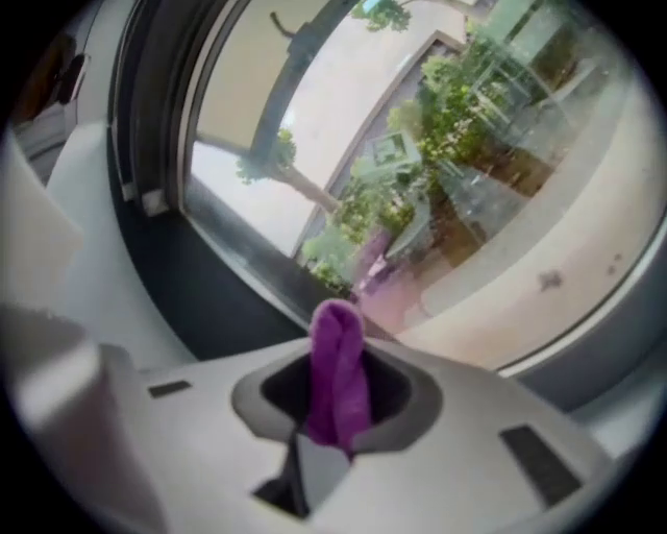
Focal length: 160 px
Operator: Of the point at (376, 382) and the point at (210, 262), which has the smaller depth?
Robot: The point at (376, 382) is nearer the lens.
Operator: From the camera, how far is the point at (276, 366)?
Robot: About 2.6 inches.
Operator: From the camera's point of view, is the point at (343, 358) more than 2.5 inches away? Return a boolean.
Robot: True
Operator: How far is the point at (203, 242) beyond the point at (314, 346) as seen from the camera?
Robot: Estimated 4.7 inches.
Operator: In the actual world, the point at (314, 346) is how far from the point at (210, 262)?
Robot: Straight line: 8.5 inches.
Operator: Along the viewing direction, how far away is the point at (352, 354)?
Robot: Somewhere near 3.4 inches.
